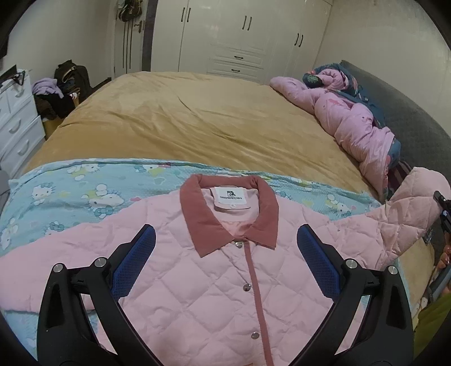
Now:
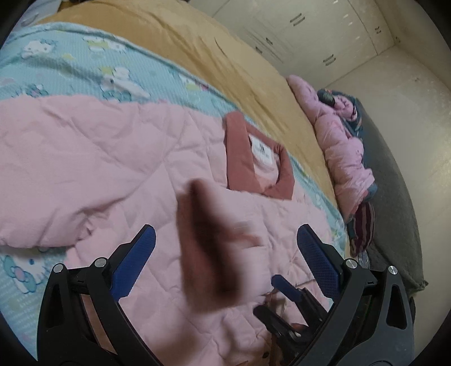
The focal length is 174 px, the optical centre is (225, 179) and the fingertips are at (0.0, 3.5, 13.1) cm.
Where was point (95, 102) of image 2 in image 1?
[88, 226]
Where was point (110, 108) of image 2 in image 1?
[96, 228]
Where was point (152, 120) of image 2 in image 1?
[123, 224]
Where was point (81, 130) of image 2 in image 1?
[86, 247]
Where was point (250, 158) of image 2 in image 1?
[211, 215]
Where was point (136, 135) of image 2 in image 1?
[116, 238]
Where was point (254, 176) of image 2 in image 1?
[222, 228]
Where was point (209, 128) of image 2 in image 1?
[163, 209]
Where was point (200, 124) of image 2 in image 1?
[157, 209]
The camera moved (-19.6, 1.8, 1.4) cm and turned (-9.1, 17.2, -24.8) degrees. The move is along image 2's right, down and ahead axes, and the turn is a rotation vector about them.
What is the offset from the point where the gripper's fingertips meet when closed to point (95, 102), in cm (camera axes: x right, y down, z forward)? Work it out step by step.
Match in image 1: (88, 226)
Lens distortion: too large to triangulate
Depth by eye ≈ 15.6 cm
Right of the camera ≈ -16.1 cm
Down from the camera ≈ -9.6 cm
From the fingertips = (right, down, depth) - fingertips = (-16.1, -9.6, 15.6) - (0.0, 3.5, 13.1) = (-16.1, -13.1, 2.5) cm
Is that point where the fingertips would close? no
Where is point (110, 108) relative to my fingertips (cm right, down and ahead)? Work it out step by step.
Match in image 1: (96, 228)
Lens distortion: too large to triangulate
Depth by eye ≈ 16.9 cm
Right of the camera ≈ -14.4 cm
Down from the camera ≈ -8.9 cm
From the fingertips = (right, down, depth) - fingertips = (-14.4, -8.9, 16.9) - (0.0, 3.5, 13.1) = (-14.4, -12.4, 3.8) cm
Is that point where the fingertips would close? no
